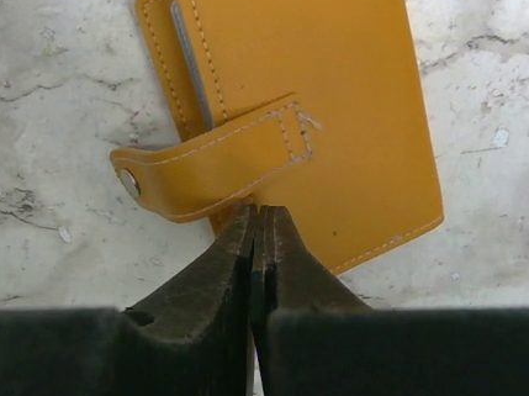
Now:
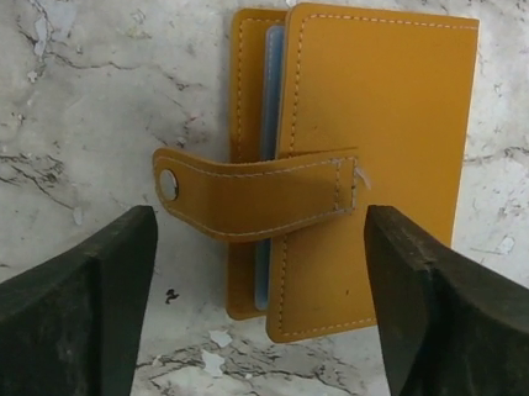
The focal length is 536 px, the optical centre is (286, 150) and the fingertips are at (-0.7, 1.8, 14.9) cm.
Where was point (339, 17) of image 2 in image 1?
out of view
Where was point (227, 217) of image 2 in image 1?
[185, 199]
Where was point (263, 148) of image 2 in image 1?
[206, 121]
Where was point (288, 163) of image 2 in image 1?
[224, 130]
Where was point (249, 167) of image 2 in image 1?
[188, 145]
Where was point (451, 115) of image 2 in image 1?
[386, 29]
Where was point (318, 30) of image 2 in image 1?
out of view
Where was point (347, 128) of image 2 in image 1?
[275, 78]
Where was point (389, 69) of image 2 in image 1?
[302, 4]
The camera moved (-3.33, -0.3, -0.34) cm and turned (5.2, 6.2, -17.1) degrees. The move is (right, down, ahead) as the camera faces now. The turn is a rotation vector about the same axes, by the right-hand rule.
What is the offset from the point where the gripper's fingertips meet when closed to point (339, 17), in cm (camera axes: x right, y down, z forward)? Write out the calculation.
Same point in image 1: out of view, so can't triangulate
Depth ≈ 15.2 cm
Right of the camera = (x − centre x) × depth / focal length = (339 − 286) × 15.2 / 536 = 1.5 cm
Down from the camera = (y − centre y) × depth / focal length = (17 − 150) × 15.2 / 536 = -3.8 cm
From the fingertips = (right, down, depth) − fingertips = (1.5, -3.8, 15.2) − (-0.7, 1.8, 14.9) = (2.2, -5.6, 0.3) cm
Between the fingers? no
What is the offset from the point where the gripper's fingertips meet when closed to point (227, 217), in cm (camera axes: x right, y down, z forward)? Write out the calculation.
Same point in image 1: (185, 199)
Lens distortion: small
With the camera's turn undone = (185, 199) rotated by (-5.2, -6.2, 17.1) degrees = (105, 208)
Disparity in x = 105 − 227 = -122 px
Pixels from centre = 105 − 286 = -181 px
Depth = (focal length × move right − pixels from centre × move ahead) / disparity = (536 × (-3.33) − (-181) × (-0.34)) / (-122) = (-1784.88 − 61.54) / (-122) = -1846.42 / (-122) = 15.1 cm
Right of the camera = (x − centre x) × depth / focal length = (227 − 286) × 15.1 / 536 = -1.7 cm
Down from the camera = (y − centre y) × depth / focal length = (217 − 150) × 15.1 / 536 = 1.9 cm
From the fingertips = (right, down, depth) − fingertips = (-1.7, 1.9, 15.1) − (-0.7, 1.8, 14.9) = (-1.0, 0.1, 0.2) cm
Between the fingers? yes
